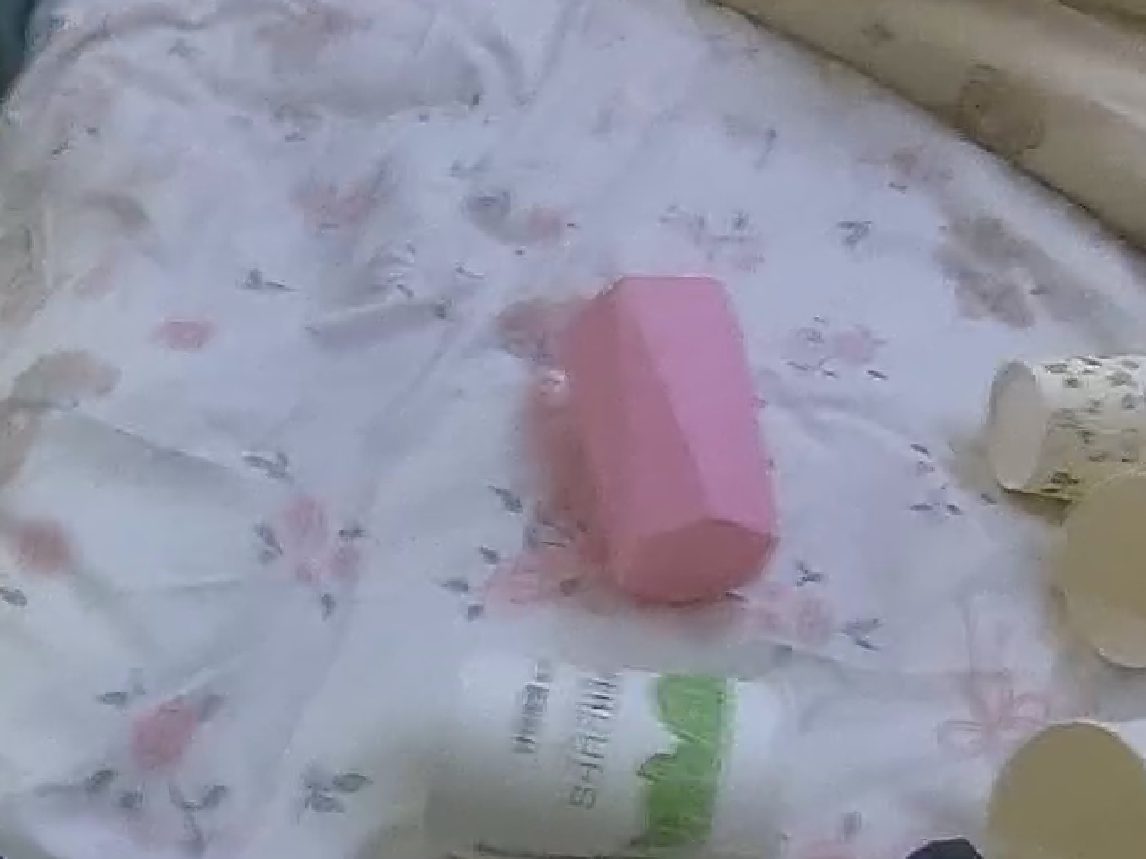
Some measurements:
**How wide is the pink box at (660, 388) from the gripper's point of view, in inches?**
Around 2.3 inches across.

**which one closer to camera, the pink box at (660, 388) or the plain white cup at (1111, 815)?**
That would be the plain white cup.

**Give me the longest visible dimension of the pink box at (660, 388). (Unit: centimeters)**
Best guess, 10.9 centimeters.

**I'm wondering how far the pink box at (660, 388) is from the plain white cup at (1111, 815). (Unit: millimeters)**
The distance is about 186 millimeters.

